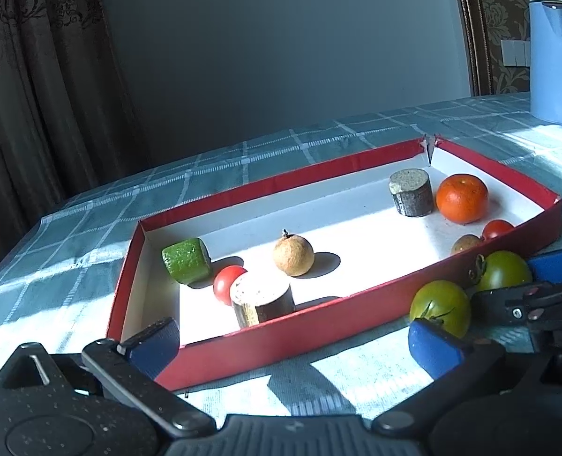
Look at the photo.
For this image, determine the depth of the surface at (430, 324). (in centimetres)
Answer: 11.8
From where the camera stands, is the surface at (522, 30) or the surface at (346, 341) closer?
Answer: surface at (346, 341)
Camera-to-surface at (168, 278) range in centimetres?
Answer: 27.7
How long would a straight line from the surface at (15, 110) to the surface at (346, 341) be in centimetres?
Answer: 92.9
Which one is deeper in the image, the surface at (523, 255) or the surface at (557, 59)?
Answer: surface at (557, 59)
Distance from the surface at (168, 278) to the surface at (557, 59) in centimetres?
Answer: 66.1
